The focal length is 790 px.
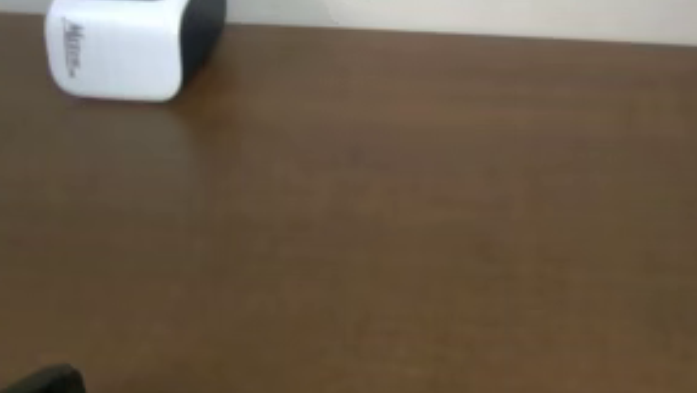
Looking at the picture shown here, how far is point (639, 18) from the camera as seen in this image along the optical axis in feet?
1.927

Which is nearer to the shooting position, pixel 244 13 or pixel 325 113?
pixel 325 113

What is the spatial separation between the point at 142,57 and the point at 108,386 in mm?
251

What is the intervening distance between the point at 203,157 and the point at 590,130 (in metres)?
0.237

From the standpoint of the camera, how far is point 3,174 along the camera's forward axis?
480 mm

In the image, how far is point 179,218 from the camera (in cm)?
43.2

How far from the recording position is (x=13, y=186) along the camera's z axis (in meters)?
0.469

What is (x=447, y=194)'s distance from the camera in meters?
0.436

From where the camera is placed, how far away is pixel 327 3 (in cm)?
63.8

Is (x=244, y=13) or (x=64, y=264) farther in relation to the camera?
(x=244, y=13)

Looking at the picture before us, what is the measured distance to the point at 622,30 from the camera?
1.955 ft

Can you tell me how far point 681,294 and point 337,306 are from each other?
0.159 metres

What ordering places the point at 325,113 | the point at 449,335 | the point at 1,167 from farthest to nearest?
the point at 325,113, the point at 1,167, the point at 449,335

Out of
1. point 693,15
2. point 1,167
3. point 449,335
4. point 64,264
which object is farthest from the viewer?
point 693,15

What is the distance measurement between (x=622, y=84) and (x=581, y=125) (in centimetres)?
7.4

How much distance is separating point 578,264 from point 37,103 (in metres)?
0.371

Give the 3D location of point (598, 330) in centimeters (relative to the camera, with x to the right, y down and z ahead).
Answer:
(11.0, 5.9, 34.2)

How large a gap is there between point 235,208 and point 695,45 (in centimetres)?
38.6

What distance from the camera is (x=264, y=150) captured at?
488 mm

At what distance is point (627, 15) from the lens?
0.588 m

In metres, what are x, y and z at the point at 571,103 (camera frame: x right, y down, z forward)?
(0.151, -0.062, 0.516)

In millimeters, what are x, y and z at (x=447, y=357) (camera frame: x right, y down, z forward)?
(42, 67, 336)
